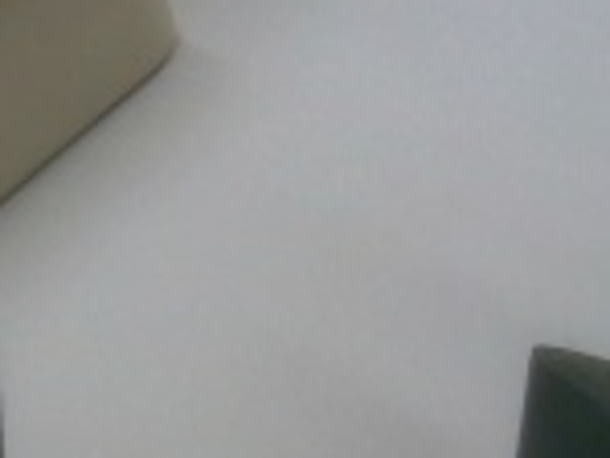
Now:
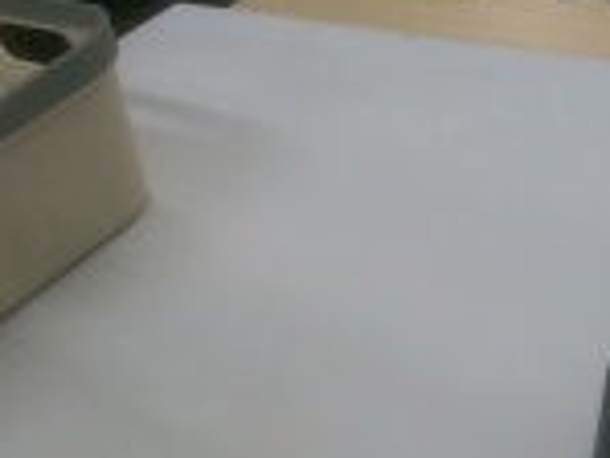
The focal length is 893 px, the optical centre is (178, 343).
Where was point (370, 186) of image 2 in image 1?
[441, 18]
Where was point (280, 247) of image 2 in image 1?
[334, 97]
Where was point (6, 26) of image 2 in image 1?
out of view
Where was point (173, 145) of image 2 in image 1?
out of view
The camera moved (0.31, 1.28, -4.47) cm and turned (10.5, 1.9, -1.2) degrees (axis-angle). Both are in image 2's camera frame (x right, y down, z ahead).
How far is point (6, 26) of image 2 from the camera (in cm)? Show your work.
Match in image 1: out of view, so can't triangulate
Estimated depth ~ 46.2 cm
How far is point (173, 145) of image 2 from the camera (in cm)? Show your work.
Match in image 1: out of view, so can't triangulate
Estimated depth ~ 46.6 cm
